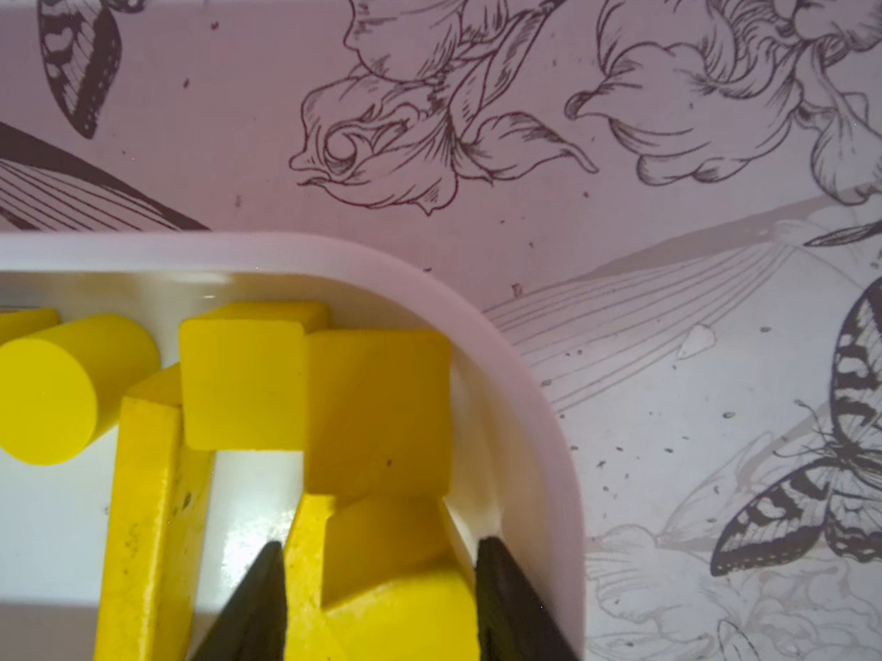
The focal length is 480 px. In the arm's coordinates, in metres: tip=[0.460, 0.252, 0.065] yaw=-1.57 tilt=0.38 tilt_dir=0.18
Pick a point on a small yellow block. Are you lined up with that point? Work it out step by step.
Small yellow block: at (380, 449)
Where the gripper would land: (382, 566)
Offset right in the picture: about -0.001 m
Offset up in the picture: about 0.021 m
Picture right, in the arm's axes = (cos(yaw), sin(yaw)) = (cos(-1.57), sin(-1.57)) = (0.001, -1.000)
Picture up, in the arm's axes = (-sin(yaw), cos(yaw)) = (1.000, 0.001)
Move = offset right * picture right + offset up * picture up = -0.001 * (0.001, -1.000) + 0.021 * (1.000, 0.001) = (0.021, 0.001) m
Target = tip + move = (0.460, 0.252) + (0.021, 0.001) = (0.481, 0.253) m
Distance to move = sqrt(0.021^2 + 0.001^2) = 0.021 m
Lined up (within 0.02 m)? 0.021 >= 0.02, so no
